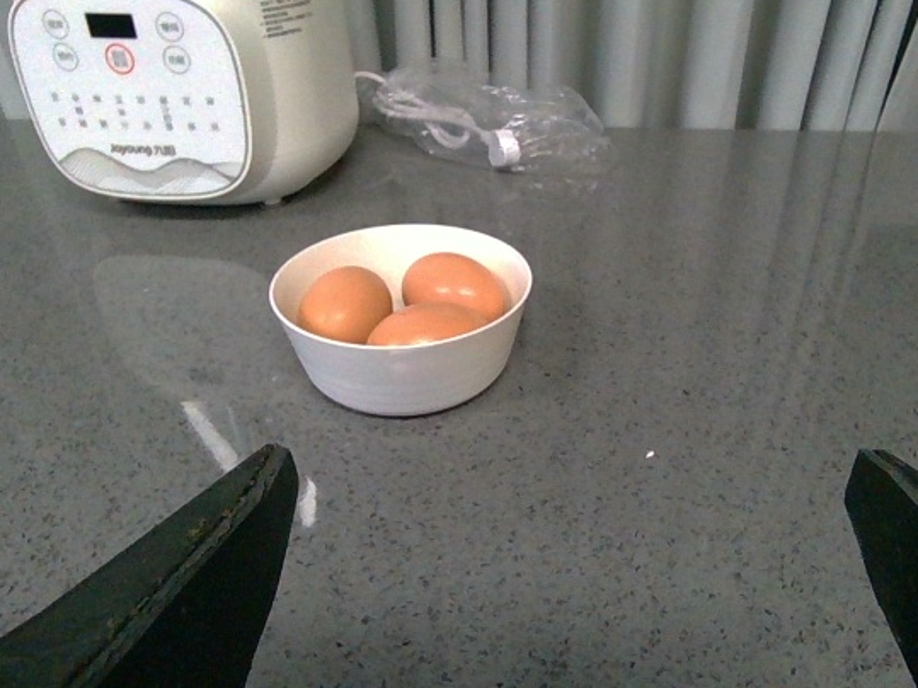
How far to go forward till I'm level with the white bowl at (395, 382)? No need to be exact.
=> Roughly 15 cm.
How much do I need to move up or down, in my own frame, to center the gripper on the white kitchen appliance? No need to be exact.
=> 1 cm up.
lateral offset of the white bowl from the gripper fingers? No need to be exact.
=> 5 cm left.
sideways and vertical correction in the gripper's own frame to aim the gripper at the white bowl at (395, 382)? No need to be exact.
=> 5 cm left and 9 cm down.
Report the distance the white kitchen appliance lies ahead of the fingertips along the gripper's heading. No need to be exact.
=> Roughly 36 cm.
